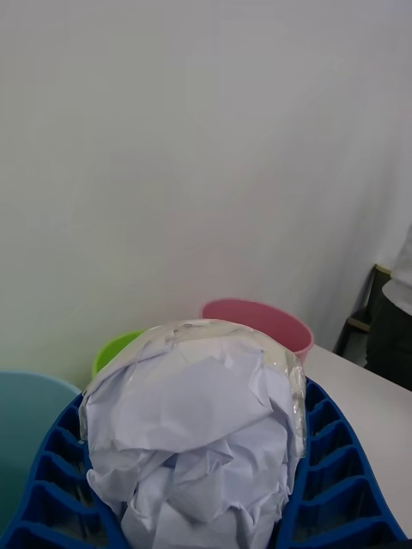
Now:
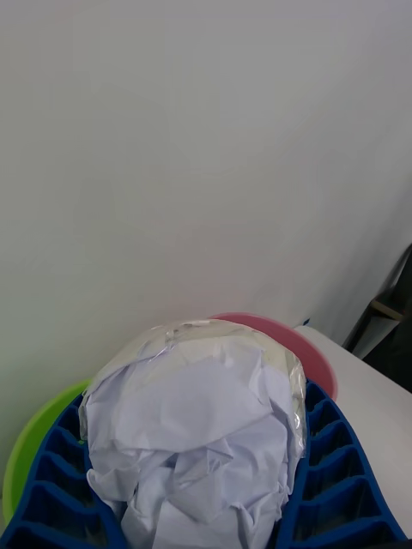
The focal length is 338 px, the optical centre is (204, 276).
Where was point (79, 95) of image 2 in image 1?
[124, 139]
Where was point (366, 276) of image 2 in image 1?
[338, 292]
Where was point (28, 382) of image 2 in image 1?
[78, 352]
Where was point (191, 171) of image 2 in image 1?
[192, 191]
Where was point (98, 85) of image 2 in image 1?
[135, 132]
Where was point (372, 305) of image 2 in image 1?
[349, 322]
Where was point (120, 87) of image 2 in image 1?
[148, 133]
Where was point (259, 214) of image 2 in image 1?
[242, 227]
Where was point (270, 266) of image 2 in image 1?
[254, 273]
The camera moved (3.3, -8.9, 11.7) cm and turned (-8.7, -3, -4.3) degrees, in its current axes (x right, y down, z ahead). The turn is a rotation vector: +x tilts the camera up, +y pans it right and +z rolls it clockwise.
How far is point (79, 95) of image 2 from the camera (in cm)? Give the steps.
Match in image 1: (124, 139)
Lens distortion: small
Corrected for the turn = (124, 139) rotated by (8.7, 3, 4.3) degrees = (150, 71)
Disparity in x = 150 - 79 = 71 px
Pixels from centre = 150 - 204 = -54 px
Depth = (focal length * move right - pixels from centre * move ahead) / disparity = (338 * 3.3 - (-54) * 11.7) / 71 = (1115.4 - (-631.8)) / 71 = 1747.2 / 71 = 24.6 cm
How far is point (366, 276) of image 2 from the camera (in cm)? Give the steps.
Match in image 1: (338, 292)
Lens distortion: small
Corrected for the turn = (338, 292) rotated by (8.7, 3, 4.3) degrees = (360, 251)
Disparity in y = 251 - 276 = -25 px
Pixels from centre = 251 - 276 = -25 px
Depth = (focal length * move down - pixels from centre * move ahead) / disparity = (338 * (-8.9) - (-25) * 11.7) / (-25) = (-3008.2 - (-292.5)) / (-25) = -2715.7 / (-25) = 108.6 cm
